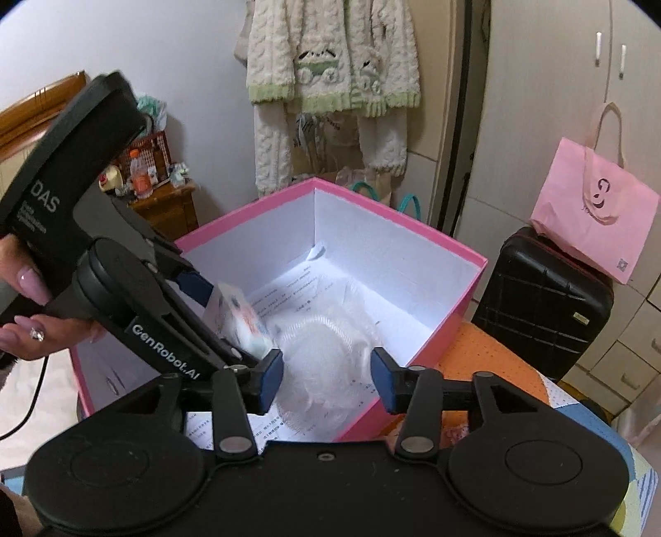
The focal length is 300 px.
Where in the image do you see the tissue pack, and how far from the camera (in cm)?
[240,322], 19.3 cm

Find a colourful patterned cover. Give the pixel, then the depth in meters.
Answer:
(495,363), 0.282 meters

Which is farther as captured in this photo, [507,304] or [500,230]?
[500,230]

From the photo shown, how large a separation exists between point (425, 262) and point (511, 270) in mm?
560

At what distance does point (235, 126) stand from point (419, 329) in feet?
4.447

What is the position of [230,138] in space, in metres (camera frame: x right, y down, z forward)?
(-0.451, -0.704, 1.289)

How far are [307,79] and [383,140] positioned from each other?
1.397ft

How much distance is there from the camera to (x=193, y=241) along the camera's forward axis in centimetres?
25.3

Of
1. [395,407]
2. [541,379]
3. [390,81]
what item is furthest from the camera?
[390,81]

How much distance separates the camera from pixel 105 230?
12.1 centimetres

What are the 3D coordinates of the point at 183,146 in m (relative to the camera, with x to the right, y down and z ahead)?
(-0.636, -0.631, 1.171)

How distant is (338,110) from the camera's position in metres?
0.784

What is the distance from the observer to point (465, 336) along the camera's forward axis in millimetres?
310

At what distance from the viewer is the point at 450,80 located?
80.8 centimetres

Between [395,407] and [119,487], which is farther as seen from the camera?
[395,407]

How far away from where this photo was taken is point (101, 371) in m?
0.198

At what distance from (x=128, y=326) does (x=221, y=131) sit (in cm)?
141.6

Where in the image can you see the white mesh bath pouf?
(326,351)

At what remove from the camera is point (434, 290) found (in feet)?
0.929

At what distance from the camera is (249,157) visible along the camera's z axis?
4.627 feet
